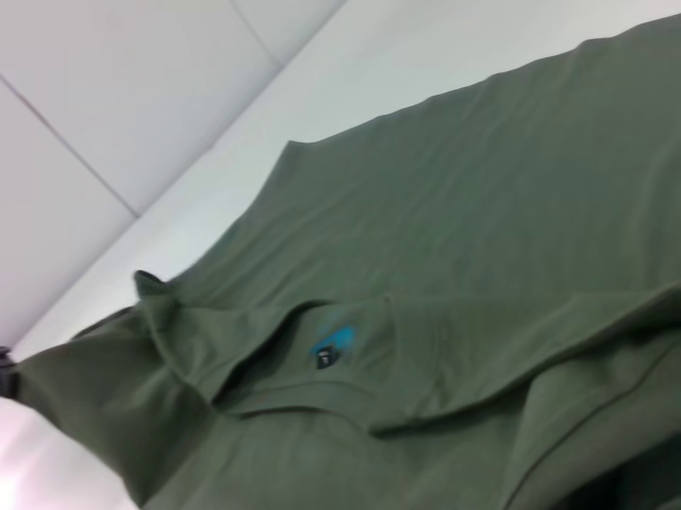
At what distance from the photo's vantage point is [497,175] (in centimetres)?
45.1

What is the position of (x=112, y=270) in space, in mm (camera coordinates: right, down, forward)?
(-314, 17, 869)

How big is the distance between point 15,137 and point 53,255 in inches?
6.68

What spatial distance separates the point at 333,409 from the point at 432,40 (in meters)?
0.536

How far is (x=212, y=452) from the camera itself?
413mm

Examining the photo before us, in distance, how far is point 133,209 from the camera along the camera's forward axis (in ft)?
3.281

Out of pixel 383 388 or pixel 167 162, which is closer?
pixel 383 388

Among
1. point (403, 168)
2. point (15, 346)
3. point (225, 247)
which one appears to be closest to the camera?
point (403, 168)

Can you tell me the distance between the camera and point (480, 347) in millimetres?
338

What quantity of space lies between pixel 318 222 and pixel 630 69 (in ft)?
0.879

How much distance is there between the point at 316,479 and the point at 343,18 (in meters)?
0.987

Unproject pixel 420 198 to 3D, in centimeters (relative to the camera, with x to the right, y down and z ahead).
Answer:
(5.7, -4.6, 49.3)

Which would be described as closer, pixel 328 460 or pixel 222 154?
pixel 328 460

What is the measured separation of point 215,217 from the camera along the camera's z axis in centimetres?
77.1

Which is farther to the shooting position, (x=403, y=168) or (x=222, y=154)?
(x=222, y=154)

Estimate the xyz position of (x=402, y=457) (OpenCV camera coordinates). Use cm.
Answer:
(2.8, 9.9, 31.9)

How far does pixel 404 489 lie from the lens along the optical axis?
0.304 m

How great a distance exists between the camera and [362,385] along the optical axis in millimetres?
370

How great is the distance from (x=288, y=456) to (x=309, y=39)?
98.4 cm

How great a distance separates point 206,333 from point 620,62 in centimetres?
36.9

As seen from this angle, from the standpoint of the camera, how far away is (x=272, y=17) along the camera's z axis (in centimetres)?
115.2

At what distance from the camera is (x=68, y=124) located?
937 mm

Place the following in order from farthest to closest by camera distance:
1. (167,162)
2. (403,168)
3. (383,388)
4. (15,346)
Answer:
(167,162), (15,346), (403,168), (383,388)
